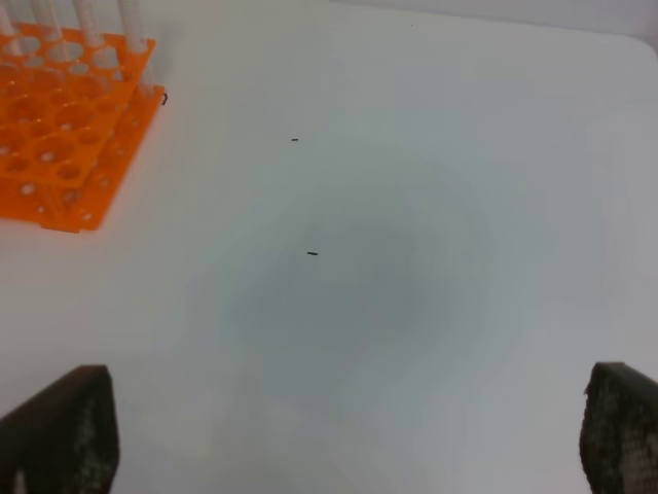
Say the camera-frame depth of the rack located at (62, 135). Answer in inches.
17.6
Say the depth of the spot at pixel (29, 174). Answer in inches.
16.6
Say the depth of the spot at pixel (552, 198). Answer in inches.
20.1
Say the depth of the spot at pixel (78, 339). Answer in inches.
16.1
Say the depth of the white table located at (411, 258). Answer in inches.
18.3
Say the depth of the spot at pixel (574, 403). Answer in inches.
15.6
